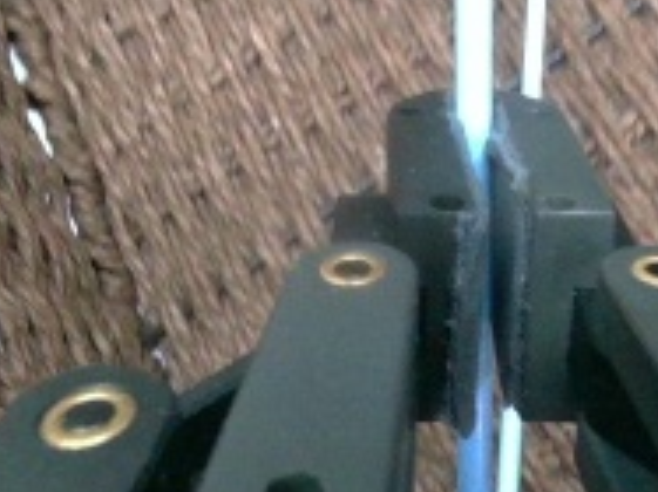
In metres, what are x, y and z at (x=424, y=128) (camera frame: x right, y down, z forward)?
(0.013, -0.017, 0.106)

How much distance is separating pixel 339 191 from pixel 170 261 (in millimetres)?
46

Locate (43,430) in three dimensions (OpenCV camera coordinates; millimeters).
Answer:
(-22, 15, 64)

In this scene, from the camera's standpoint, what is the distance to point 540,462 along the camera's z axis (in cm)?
16.5

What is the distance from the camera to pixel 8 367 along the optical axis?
0.457 feet

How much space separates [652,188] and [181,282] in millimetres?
117

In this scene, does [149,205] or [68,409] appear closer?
[68,409]

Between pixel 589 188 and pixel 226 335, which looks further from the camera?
pixel 226 335

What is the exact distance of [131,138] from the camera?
207mm

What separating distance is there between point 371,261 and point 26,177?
13.2 cm

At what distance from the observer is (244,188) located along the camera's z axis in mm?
198

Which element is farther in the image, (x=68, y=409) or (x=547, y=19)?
(x=547, y=19)

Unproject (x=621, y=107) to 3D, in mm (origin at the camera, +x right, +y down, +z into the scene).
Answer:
(70, -34, 177)

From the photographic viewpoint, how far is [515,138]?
99 millimetres

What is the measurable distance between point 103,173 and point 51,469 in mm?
156

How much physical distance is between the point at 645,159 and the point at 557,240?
0.105 meters

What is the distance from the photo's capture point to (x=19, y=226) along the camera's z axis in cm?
17.0

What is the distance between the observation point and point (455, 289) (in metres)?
0.087

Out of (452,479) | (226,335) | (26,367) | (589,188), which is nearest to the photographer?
(589,188)

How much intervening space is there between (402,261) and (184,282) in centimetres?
12.4

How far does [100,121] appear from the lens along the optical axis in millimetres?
211

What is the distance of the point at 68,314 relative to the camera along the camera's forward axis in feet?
0.561

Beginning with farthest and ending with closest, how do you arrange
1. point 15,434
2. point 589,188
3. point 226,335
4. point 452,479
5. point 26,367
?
1. point 226,335
2. point 452,479
3. point 26,367
4. point 589,188
5. point 15,434
